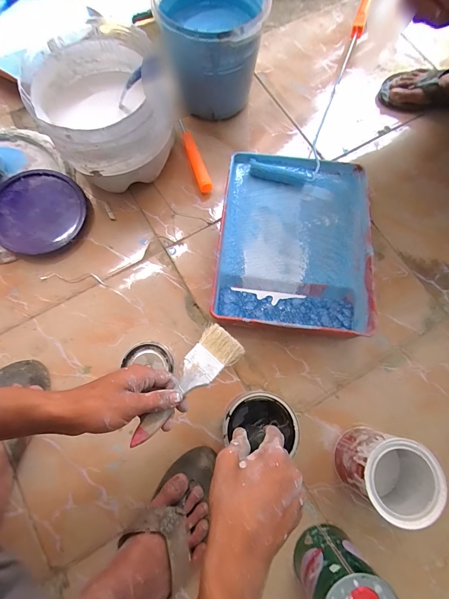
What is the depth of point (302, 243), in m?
0.54
